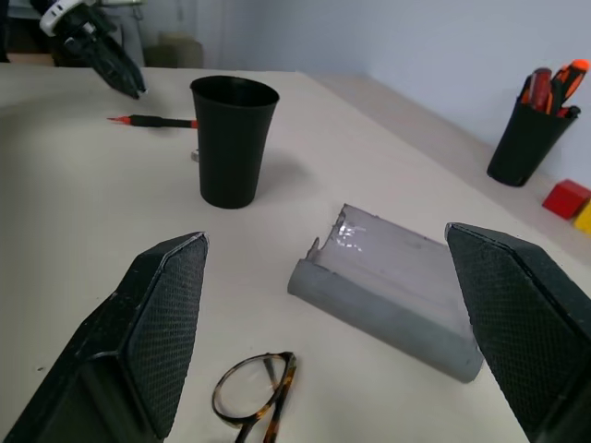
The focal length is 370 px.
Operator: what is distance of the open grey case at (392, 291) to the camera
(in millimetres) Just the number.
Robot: 321
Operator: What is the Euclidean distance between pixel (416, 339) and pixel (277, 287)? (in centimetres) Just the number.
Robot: 11.3
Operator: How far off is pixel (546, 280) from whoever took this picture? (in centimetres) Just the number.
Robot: 6.6
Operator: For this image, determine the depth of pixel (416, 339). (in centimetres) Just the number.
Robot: 26.7
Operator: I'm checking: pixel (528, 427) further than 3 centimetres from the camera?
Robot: Yes
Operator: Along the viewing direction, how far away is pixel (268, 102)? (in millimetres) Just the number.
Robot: 352
